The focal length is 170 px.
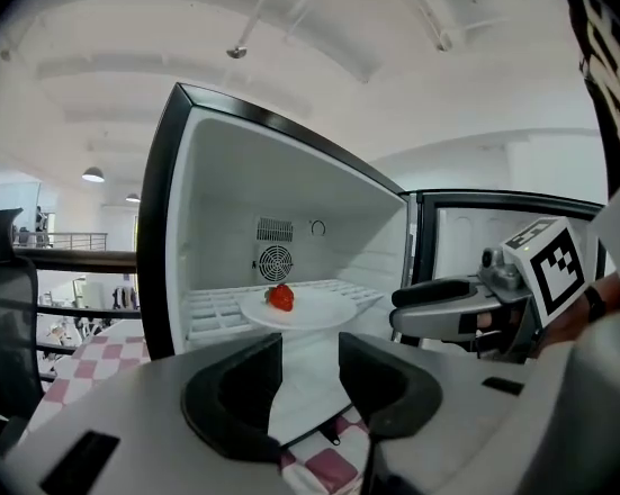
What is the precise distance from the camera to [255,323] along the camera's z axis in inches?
6.75

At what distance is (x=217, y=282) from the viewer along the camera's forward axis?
12.03 inches

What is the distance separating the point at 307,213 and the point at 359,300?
0.798 feet

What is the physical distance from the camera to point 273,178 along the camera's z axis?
0.228m

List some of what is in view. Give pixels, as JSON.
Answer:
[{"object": "plate", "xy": [312, 309]}]

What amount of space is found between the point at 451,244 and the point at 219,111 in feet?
1.247

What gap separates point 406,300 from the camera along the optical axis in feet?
0.614

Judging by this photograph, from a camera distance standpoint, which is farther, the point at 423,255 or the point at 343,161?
the point at 423,255

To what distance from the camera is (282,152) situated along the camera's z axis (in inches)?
6.54

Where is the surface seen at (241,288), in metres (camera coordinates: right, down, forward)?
(-0.129, 0.077, 0.302)

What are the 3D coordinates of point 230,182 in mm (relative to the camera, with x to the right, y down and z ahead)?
(-121, -99, 238)

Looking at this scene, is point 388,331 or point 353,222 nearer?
point 388,331

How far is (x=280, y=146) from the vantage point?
0.512 ft

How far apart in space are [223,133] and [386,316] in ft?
1.356

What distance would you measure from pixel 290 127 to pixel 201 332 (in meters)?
0.221

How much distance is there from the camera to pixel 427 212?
285mm

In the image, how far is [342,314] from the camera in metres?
0.194

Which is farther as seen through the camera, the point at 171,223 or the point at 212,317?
the point at 212,317
